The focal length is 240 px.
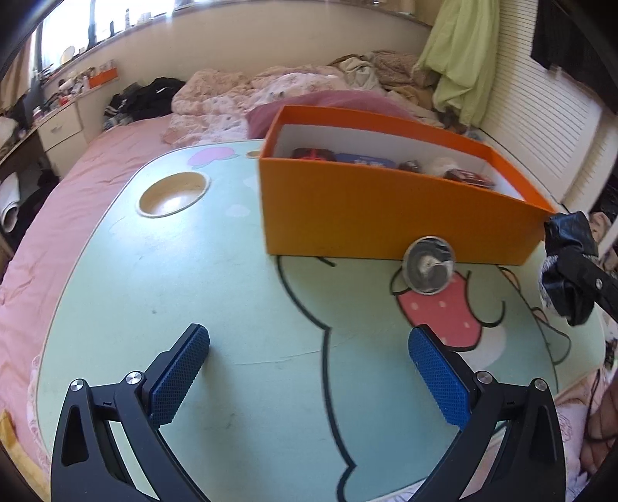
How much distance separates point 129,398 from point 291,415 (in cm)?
7.1

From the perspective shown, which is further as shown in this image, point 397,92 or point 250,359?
point 397,92

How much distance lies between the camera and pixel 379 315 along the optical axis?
13.2 cm

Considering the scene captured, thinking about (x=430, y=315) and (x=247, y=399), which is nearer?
(x=247, y=399)

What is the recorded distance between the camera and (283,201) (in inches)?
5.10

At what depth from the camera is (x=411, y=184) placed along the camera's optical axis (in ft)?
0.385

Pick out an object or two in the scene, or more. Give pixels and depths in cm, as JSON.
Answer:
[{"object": "orange box", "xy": [386, 209], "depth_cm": 13.0}]

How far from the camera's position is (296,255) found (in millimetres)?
159

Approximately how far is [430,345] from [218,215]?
174 millimetres

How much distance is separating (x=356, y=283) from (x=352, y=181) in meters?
0.063

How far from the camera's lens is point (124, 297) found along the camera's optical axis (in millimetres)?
127

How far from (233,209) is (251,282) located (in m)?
0.077

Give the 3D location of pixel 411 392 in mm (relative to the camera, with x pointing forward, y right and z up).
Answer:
(100, 53, -68)

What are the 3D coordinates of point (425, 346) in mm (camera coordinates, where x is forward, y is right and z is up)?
(93, 53, -39)

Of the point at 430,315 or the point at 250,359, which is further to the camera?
the point at 430,315

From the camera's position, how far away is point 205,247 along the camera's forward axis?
160 millimetres

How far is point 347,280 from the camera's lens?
14.8 cm

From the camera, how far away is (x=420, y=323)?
0.129 meters
